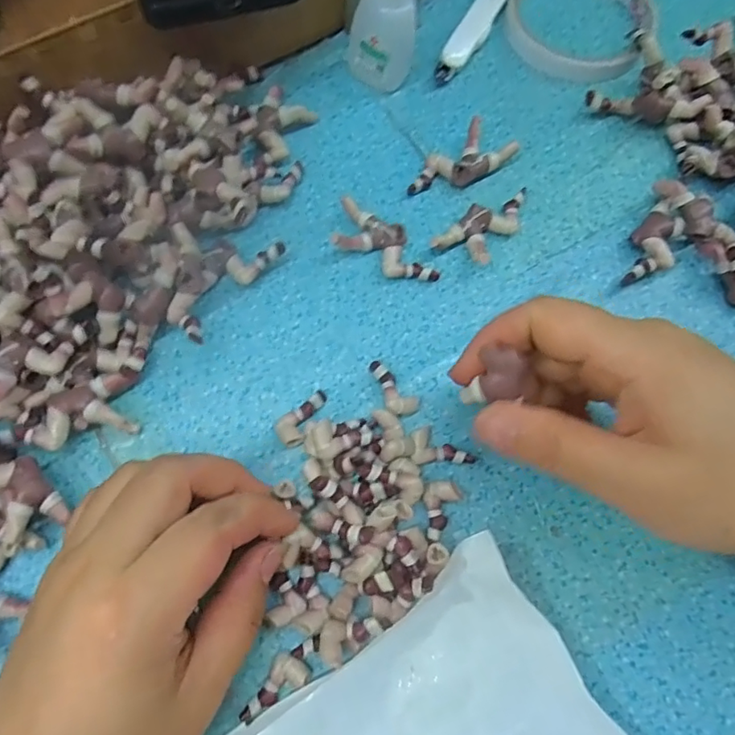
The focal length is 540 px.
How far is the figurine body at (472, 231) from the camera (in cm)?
27.3
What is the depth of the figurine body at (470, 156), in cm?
28.3
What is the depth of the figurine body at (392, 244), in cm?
26.7
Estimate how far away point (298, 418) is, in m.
0.238
